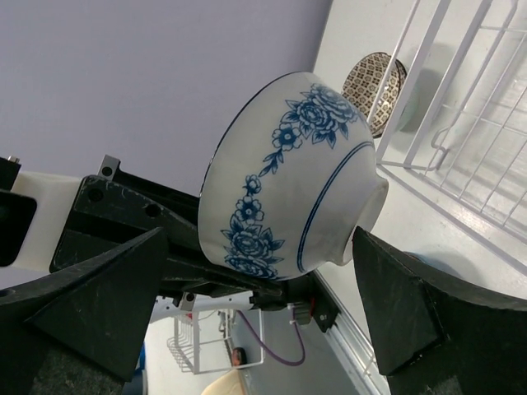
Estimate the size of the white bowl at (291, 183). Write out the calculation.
Actual size ≈ 9.7 cm
Edge pixels: (238, 270), (349, 103)
Size in pixels = √((349 - 238)² + (270 - 103)²) = 201 px
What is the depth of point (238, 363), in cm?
99.4
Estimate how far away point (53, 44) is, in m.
0.579
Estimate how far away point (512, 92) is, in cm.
35.0
